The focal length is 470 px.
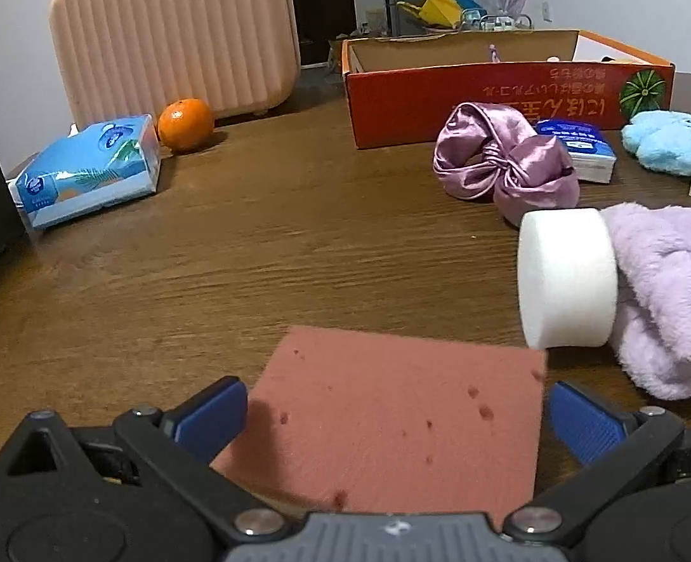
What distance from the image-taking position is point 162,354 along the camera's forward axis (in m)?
0.236

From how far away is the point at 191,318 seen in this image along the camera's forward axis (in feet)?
0.844

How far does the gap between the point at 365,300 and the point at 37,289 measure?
0.259 m

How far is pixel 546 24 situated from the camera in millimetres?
1650

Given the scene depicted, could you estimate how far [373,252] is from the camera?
11.15 inches

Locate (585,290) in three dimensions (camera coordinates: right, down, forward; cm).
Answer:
(8.7, 0.4, 15.8)

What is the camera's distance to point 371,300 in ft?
0.811

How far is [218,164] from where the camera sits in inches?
17.47

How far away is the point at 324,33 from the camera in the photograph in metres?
4.387

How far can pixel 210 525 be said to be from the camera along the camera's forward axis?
2.53 inches

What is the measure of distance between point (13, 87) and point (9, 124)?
0.852 ft

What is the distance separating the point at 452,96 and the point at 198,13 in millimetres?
311

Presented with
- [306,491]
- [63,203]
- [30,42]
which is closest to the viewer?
[306,491]

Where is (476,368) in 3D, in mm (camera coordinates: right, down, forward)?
(42, 28, 147)

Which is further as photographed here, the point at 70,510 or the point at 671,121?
the point at 671,121

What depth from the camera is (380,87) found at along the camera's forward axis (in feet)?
1.239

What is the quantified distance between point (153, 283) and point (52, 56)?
116.79 inches

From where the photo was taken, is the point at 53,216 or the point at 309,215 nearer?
the point at 309,215

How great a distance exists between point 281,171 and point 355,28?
4662 millimetres

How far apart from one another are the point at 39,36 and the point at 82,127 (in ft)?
8.663

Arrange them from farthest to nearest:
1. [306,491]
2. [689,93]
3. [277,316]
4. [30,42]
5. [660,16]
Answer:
[30,42]
[660,16]
[689,93]
[277,316]
[306,491]

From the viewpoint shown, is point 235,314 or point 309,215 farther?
point 309,215

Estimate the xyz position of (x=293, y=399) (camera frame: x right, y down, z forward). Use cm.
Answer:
(-1.8, 3.9, 15.3)
